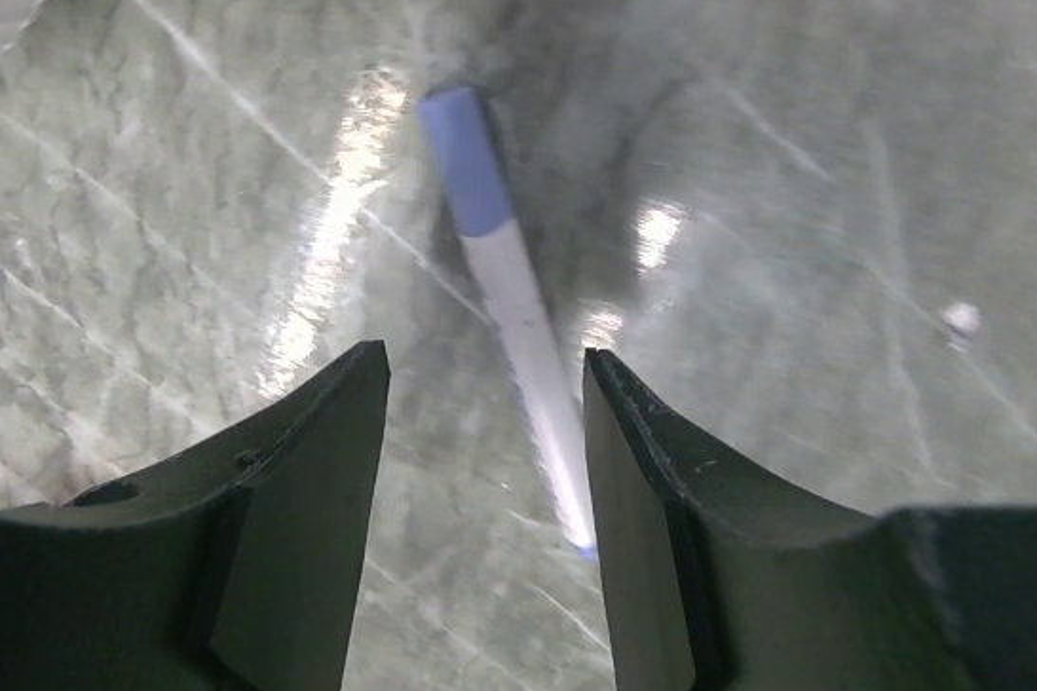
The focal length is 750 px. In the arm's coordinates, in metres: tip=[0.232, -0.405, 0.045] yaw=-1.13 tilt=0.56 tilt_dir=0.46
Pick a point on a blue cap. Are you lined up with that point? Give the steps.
Blue cap: at (451, 114)
Going straight down, the gripper lands at: (490, 317)
Offset right in the image ≈ -0.008 m
Offset up in the image ≈ 0.046 m
Image right, in the arm's axes = (cos(yaw), sin(yaw)) = (cos(-1.13), sin(-1.13)) = (0.427, -0.904)
Image up, in the arm's axes = (-sin(yaw), cos(yaw)) = (0.904, 0.427)
Move = offset right × image right + offset up × image up = -0.008 × (0.427, -0.904) + 0.046 × (0.904, 0.427) = (0.038, 0.027) m
New position = tip + move = (0.232, -0.405) + (0.038, 0.027) = (0.270, -0.378) m
Length of the move = √(0.038² + 0.027²) = 0.047 m
Lined up (within 0.02 m)? 0.047 ≥ 0.02, so no
